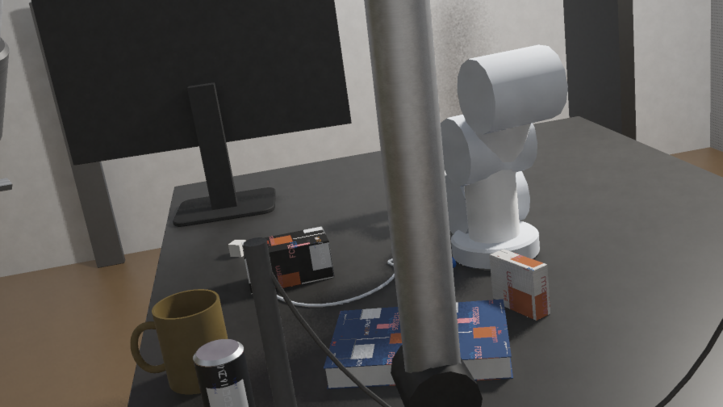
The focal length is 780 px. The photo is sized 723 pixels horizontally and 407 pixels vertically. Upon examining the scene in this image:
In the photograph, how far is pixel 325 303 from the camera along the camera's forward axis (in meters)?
1.21

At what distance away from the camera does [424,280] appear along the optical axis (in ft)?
2.19

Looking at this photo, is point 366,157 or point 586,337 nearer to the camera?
point 586,337

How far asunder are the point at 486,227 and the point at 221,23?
2.427ft

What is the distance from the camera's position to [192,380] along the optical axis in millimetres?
998

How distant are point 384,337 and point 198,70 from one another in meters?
0.86

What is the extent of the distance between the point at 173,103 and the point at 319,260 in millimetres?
588

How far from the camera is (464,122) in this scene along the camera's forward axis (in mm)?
1198

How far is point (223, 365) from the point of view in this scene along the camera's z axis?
2.621 ft

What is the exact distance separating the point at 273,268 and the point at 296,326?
0.15m

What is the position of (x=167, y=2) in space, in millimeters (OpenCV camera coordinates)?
(-396, -411, 1602)

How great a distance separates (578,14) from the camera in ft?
8.46

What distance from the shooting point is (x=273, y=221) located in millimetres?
1615

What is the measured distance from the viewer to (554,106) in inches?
44.04

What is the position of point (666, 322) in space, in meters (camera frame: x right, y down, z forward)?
(0.394, 0.154, 1.015)

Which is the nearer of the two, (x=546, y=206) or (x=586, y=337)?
(x=586, y=337)

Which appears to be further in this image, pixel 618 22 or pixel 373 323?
pixel 618 22
